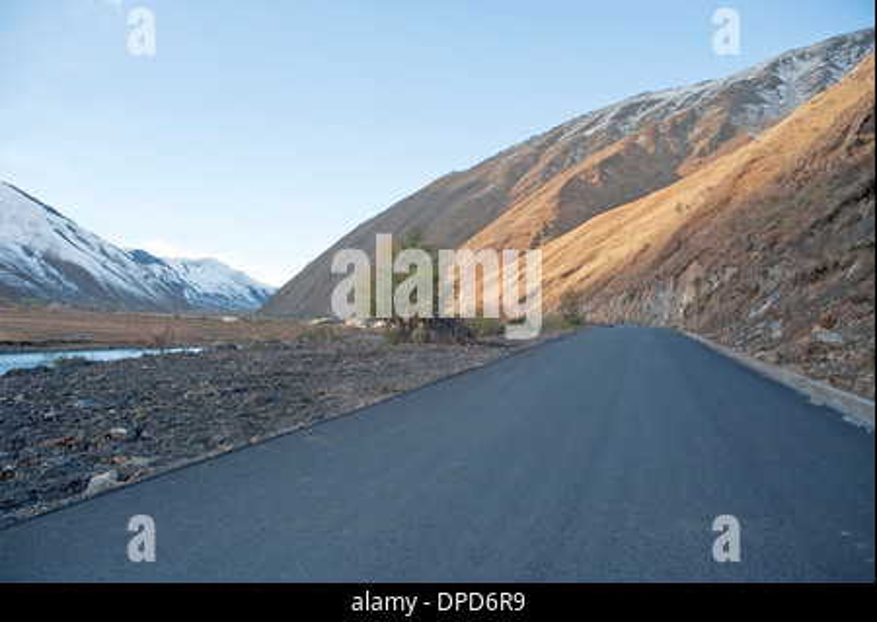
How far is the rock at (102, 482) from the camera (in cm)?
570.3
